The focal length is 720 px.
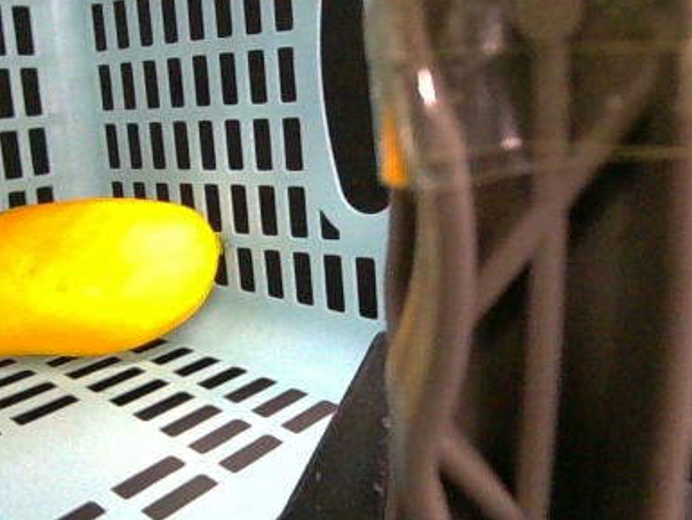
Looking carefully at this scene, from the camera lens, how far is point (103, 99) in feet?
1.05

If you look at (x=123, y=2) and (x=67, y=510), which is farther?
(x=123, y=2)

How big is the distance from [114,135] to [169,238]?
0.07 m

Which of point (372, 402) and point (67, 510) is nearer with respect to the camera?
point (372, 402)

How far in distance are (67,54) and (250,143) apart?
0.331 ft

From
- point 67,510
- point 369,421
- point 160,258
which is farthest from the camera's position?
point 160,258

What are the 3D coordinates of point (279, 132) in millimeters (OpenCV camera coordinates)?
(-26, -50, 279)

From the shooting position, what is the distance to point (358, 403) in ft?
0.28

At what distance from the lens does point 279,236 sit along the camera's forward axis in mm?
293

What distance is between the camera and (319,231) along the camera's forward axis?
0.927 ft

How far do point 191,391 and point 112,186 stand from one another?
4.47 inches

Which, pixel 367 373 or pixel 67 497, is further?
pixel 67 497

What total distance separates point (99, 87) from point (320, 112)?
0.12 m

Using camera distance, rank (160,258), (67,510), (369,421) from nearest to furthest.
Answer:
(369,421) → (67,510) → (160,258)

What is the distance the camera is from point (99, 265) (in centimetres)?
27.7

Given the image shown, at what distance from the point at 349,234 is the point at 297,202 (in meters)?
0.03

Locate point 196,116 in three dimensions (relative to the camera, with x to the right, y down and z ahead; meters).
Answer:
(-0.062, -0.060, 0.294)

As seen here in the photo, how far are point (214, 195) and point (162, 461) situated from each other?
0.11 m

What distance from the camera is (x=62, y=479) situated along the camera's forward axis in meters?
0.23

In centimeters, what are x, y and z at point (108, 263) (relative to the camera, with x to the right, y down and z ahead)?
(-9.2, 0.1, 27.8)

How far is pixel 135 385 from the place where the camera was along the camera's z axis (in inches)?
10.82

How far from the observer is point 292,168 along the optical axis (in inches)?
11.14

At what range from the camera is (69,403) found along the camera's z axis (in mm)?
264
